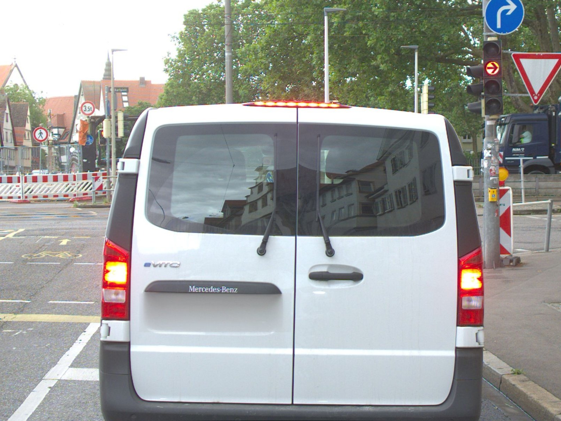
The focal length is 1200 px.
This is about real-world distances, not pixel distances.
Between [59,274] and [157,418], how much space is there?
1126cm

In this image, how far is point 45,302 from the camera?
43.8 feet

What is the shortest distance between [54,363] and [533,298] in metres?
6.54

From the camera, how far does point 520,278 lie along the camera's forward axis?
16.3 meters

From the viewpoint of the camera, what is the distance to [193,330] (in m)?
5.42

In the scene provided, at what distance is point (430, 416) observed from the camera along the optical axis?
18.1 feet

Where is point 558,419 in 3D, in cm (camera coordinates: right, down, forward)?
(170, 127, 739)

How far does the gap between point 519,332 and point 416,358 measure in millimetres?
5731

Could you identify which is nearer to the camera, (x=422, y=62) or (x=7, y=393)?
(x=7, y=393)

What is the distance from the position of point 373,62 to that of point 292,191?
4478 centimetres

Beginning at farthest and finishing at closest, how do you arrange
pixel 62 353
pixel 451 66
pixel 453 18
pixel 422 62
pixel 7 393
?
pixel 451 66
pixel 422 62
pixel 453 18
pixel 62 353
pixel 7 393

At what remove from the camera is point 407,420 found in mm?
5431

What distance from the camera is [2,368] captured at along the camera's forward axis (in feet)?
30.5

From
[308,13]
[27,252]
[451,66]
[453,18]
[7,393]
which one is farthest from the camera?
[451,66]

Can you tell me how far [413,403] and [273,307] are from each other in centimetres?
78

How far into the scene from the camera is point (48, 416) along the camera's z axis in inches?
299

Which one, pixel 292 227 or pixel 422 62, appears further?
pixel 422 62

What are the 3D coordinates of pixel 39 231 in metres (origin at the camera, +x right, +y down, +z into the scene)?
(-5.31, 0.45, 26.40)

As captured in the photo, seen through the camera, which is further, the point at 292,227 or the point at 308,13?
the point at 308,13

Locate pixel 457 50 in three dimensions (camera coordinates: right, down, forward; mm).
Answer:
(7239, -6483, 49033)

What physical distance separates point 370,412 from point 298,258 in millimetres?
776

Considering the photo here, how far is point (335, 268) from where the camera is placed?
214 inches

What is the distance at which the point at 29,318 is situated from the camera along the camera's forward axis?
1201 centimetres
